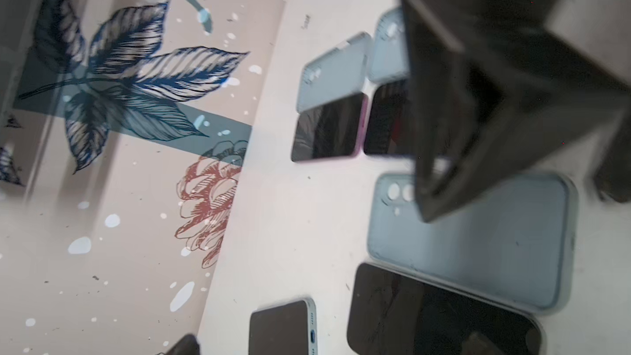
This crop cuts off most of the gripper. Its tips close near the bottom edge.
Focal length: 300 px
The gripper's remaining advance to be level with the empty light blue phone case @ (480, 235) is 0.10 m.
The forward distance from the fingertips along the approach axis to the black phone @ (434, 333) is 0.07 m.
Relative to the end effector, the black phone @ (434, 333) falls on the right.
Relative to my fingers, the empty light blue phone case @ (480, 235) is on my right.
